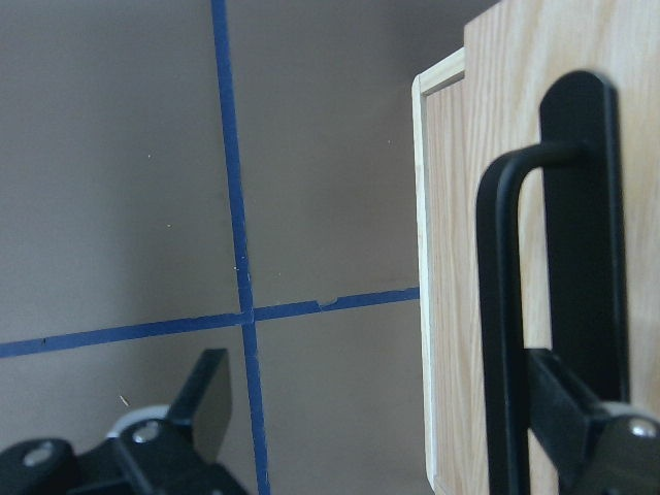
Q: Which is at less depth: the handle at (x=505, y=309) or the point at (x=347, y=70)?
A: the handle at (x=505, y=309)
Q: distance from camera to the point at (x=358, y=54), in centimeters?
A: 36 cm
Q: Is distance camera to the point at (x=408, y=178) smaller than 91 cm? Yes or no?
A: yes
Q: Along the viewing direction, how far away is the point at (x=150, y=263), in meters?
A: 0.34 m
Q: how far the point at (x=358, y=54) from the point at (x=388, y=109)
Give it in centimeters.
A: 5 cm
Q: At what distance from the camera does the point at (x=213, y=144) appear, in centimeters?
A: 34 cm
